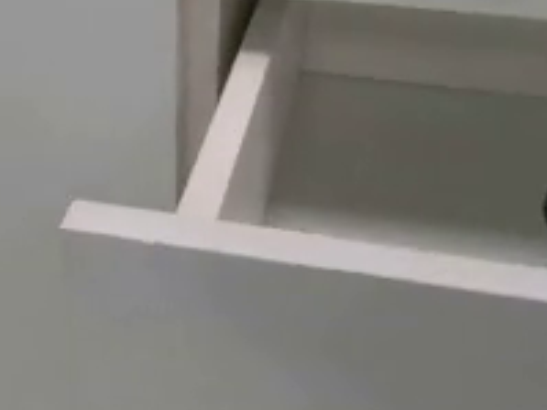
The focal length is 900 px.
[request] What is the distance between the camera and the spot at pixel (463, 20)?
[reply] 72.2 cm
[request] Distance of the spot at pixel (482, 408) from camera < 20 cm?
[reply] Nope
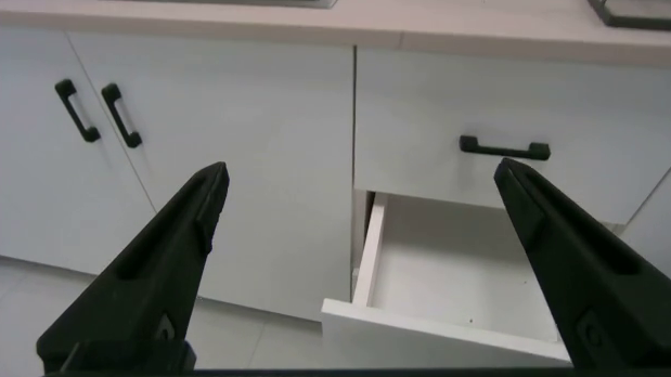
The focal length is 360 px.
[request] What is the distance between the camera and the spot at pixel (179, 121)?
[reply] 53.0 cm
[request] Distance of the spot at pixel (158, 246) from camera < 7 cm?
[reply] Nope
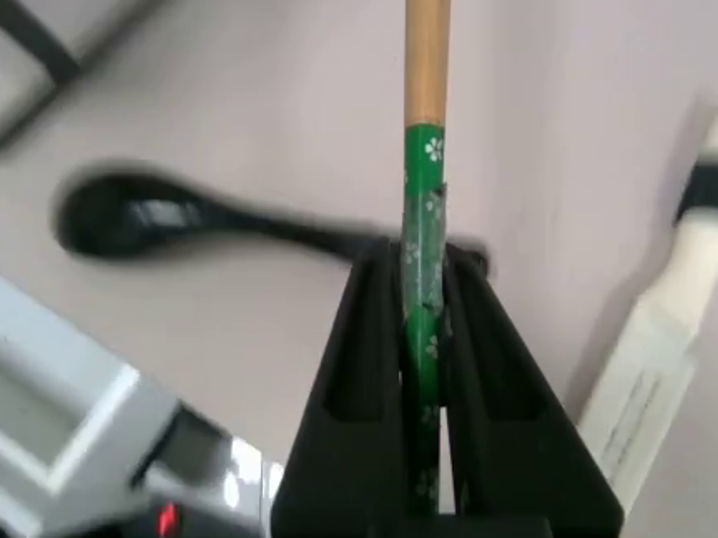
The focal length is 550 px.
[request] What is the distance between the camera and the spot at pixel (353, 238)?
[reply] 19.6 cm
[request] Distance of the spot at pixel (615, 357) from camera < 7.9 cm?
[reply] Nope
